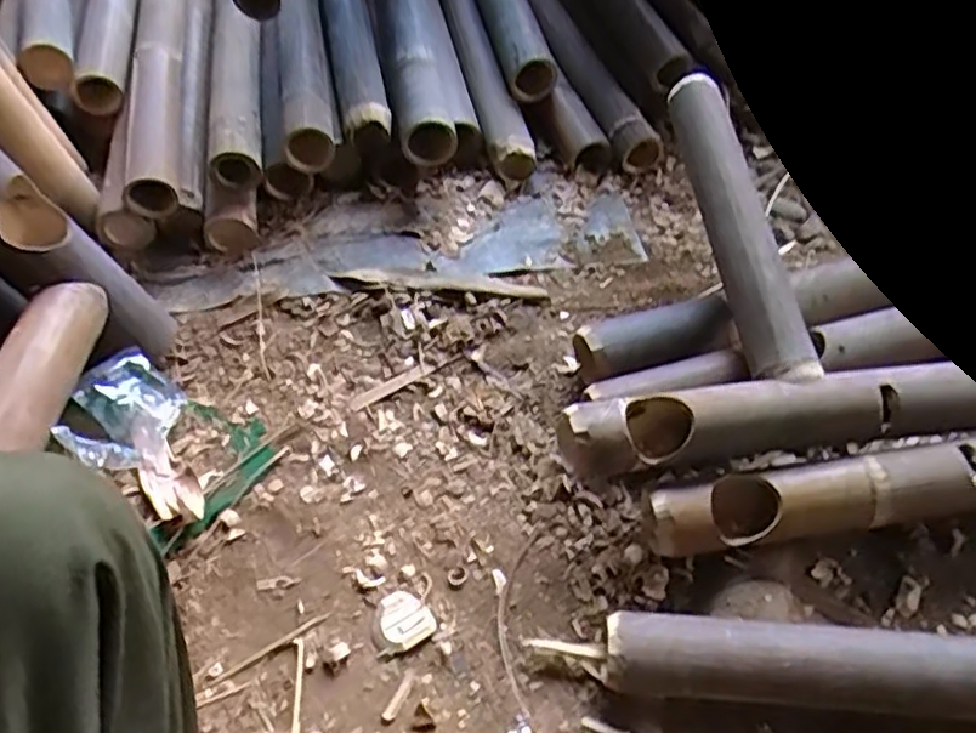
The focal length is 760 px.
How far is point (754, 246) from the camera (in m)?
0.717
